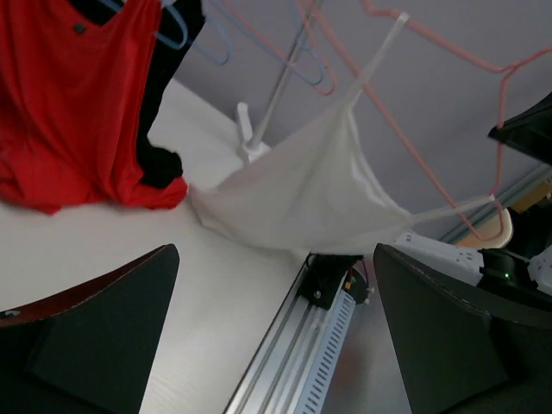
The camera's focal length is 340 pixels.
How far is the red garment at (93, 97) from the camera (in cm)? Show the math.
Actual size ≈ 27.6 cm
Opposite edges: (93, 24), (93, 201)
Size in the image = 201 − 24 = 177 px
Depth = focal length × actual size / size in the image = 340 × 27.6 / 177 = 53.0 cm
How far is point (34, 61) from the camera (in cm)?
50.9
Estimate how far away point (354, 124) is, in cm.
40.0
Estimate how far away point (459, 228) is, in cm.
87.8
